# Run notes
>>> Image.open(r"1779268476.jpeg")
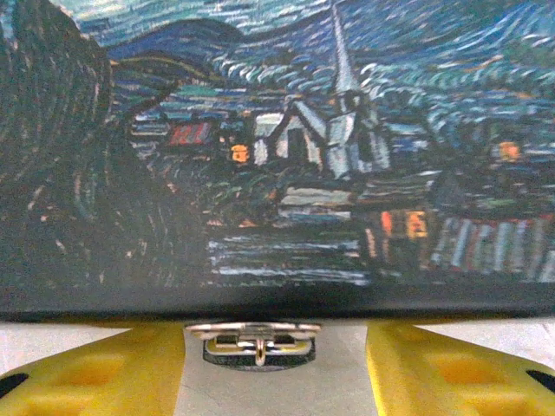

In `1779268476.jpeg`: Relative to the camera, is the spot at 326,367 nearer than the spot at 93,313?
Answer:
no
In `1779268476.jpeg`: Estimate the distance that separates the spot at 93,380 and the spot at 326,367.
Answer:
3.2 in
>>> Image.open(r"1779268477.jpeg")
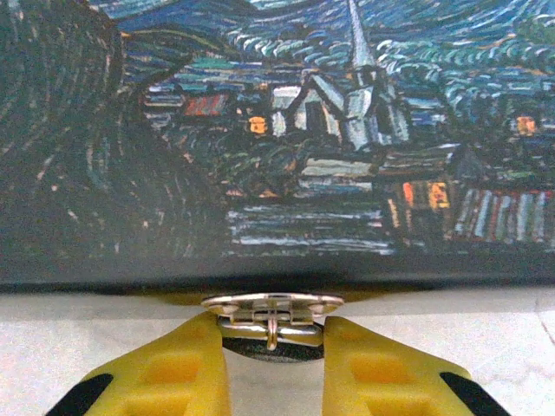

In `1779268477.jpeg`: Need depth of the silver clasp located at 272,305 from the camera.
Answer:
2.9 in
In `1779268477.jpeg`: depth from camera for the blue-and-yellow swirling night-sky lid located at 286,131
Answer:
2.8 in
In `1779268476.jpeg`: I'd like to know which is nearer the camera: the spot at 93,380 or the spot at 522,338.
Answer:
the spot at 93,380
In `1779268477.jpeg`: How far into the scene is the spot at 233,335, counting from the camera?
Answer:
3.5 in
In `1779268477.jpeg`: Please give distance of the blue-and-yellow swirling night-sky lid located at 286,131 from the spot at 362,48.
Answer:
1.0 in
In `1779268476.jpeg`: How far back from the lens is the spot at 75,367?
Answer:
2.7 in
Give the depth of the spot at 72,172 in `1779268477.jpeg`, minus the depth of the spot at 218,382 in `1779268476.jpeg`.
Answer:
-2.1 in
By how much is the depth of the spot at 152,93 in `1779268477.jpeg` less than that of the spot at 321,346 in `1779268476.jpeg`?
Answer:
2.2 in
